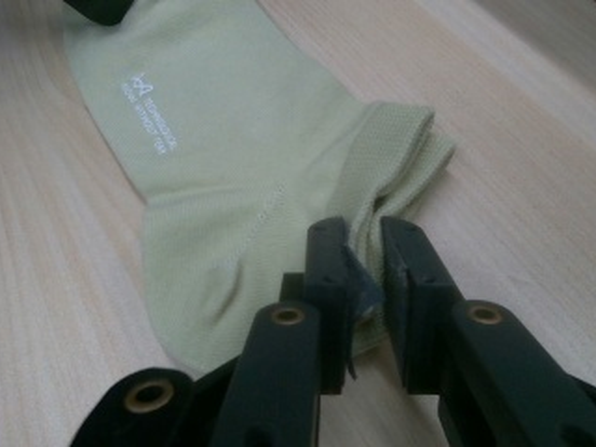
Query: Could you check which is nearer to the camera, the spot at pixel <358, 133> or the spot at pixel <75, 79>? Reply in plain English.
Result: In this photo, of the spot at pixel <358, 133> and the spot at pixel <75, 79>, the one closer to the camera is the spot at pixel <358, 133>.
Query: The spot at pixel <23, 198> is how far from the camera? Reply in plain English.
Result: The camera depth at the spot at pixel <23, 198> is 153 millimetres.
Query: Distance of the spot at pixel <108, 28> from the lens? Reply in plain English.
Result: The range from the camera to the spot at pixel <108, 28> is 183 millimetres.
Query: Depth check: is the spot at pixel <215, 304> in front of the spot at pixel <412, 77> from the camera's point of view? (Y/N)
Result: Y.
Query: Estimate depth: the spot at pixel <377, 239>. Reply in plain English.
Result: The camera sees the spot at pixel <377, 239> at a depth of 94 millimetres.
